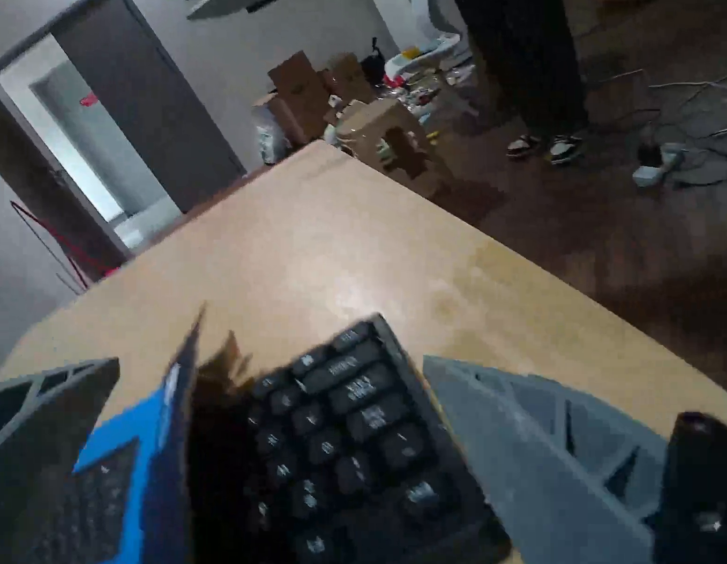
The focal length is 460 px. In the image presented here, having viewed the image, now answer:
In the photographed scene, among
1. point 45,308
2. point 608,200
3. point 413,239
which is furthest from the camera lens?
point 45,308

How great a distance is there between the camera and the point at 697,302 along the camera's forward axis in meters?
1.021

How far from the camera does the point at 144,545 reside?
162 millimetres

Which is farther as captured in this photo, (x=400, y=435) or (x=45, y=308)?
(x=45, y=308)

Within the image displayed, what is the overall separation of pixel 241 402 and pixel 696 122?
6.113 feet

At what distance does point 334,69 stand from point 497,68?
210.3 centimetres

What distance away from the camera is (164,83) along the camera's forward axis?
373.4cm

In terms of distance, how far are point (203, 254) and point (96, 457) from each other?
0.322 metres

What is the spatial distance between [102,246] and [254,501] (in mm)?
4235

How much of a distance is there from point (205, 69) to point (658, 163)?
370.8 cm

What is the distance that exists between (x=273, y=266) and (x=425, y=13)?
2.311 m

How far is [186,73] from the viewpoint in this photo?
3.766 meters

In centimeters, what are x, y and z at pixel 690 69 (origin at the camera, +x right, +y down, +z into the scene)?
(138.8, -84.6, 176.9)

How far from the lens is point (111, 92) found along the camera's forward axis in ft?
11.930

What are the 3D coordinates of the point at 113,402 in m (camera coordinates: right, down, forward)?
(-0.198, 0.101, 0.342)

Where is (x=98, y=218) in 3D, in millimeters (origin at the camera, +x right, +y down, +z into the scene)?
(-2360, -544, 3712)

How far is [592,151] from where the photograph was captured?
67.37 inches

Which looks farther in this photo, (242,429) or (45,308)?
(45,308)

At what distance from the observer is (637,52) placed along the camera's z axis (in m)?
2.143

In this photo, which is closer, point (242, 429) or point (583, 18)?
point (242, 429)

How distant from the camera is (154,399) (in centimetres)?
25.5

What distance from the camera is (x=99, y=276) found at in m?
3.594

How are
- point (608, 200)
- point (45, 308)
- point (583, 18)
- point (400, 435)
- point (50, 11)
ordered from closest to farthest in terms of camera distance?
point (400, 435), point (608, 200), point (45, 308), point (583, 18), point (50, 11)
